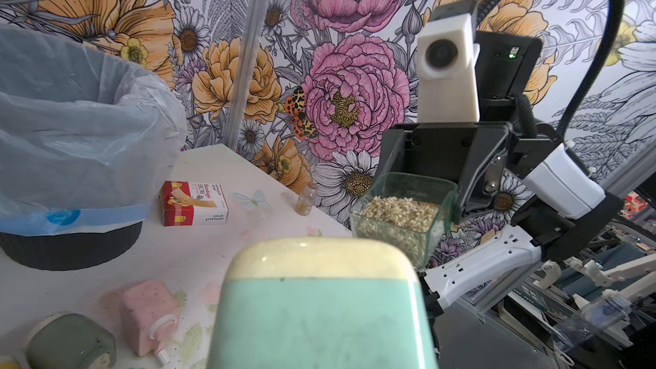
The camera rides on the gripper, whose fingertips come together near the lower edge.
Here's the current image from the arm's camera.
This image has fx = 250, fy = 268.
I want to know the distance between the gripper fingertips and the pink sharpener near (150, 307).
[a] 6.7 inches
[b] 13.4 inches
[b] 13.4 inches
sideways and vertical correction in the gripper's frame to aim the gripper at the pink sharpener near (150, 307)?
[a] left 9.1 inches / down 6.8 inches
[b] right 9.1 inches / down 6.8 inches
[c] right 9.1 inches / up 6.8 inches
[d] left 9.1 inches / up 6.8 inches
[a] left 9.1 inches / down 6.8 inches
